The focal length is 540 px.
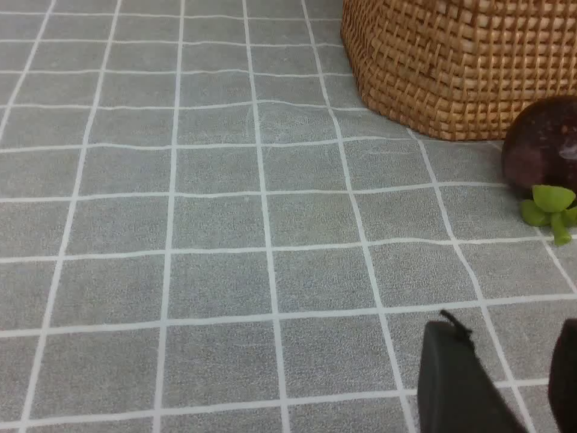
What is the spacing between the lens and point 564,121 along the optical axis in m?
0.256

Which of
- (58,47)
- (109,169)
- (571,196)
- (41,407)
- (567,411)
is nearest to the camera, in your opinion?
(567,411)

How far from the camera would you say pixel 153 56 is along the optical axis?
1.230ft

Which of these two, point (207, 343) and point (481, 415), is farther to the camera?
point (207, 343)

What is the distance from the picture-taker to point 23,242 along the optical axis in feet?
0.823

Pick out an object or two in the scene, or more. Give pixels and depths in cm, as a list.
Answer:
- purple fruit [568,147]: 25.3 cm

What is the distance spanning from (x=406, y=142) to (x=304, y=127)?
0.062 meters

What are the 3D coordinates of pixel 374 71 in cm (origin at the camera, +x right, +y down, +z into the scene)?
(5.3, -8.8, 33.1)

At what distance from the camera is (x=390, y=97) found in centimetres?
33.2

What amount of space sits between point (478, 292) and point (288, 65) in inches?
8.29

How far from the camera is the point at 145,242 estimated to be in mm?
256

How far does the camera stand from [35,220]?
0.261 m

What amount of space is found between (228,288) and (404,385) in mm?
85

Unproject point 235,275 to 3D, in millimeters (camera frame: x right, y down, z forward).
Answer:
(-24, 27, 247)

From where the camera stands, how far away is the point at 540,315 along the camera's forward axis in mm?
244

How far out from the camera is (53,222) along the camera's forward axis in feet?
0.855

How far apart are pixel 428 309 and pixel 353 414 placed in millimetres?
63

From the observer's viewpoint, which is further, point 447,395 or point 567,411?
point 567,411
